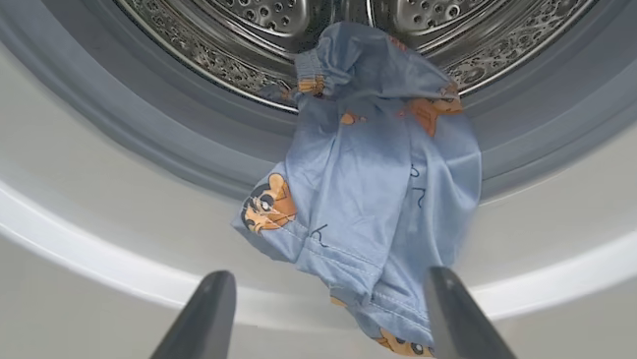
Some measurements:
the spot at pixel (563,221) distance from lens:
0.25 metres
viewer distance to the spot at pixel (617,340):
0.28 metres
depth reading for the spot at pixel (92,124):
0.22 metres
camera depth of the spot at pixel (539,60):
0.26 metres
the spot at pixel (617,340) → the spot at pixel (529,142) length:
0.15 metres
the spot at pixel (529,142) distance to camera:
0.23 metres
